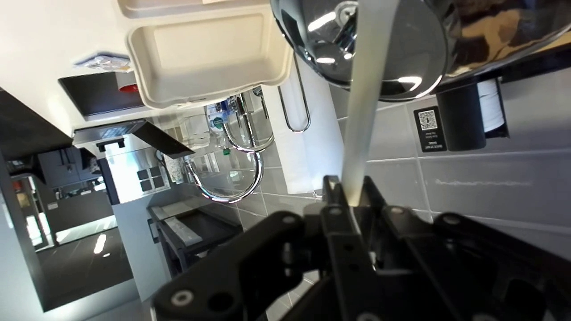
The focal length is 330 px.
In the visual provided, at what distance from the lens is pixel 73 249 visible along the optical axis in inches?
242.42

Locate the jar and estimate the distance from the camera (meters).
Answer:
[417, 48], 0.194 meters

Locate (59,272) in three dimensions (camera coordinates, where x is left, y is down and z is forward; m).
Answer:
(3.726, 1.821, 5.365)

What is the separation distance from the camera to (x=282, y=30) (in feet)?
0.80

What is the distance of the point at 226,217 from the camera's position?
6.884 ft

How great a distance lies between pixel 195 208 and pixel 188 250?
113.4 cm

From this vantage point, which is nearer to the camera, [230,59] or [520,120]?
[520,120]

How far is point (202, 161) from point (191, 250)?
1.642 feet

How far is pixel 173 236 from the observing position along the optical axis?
1.97 metres

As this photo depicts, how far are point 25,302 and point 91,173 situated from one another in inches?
124.94

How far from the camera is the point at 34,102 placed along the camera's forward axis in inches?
28.59

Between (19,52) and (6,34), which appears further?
(19,52)

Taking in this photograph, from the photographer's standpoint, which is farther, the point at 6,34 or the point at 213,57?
the point at 213,57

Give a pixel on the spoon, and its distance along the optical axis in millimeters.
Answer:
(365,98), 134 millimeters

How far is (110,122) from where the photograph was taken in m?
1.21

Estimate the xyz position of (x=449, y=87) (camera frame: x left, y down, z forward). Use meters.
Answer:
(-0.183, -0.084, 0.369)

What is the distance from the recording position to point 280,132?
65.5cm

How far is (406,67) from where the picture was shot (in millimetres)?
210

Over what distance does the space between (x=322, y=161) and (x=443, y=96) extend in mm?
281
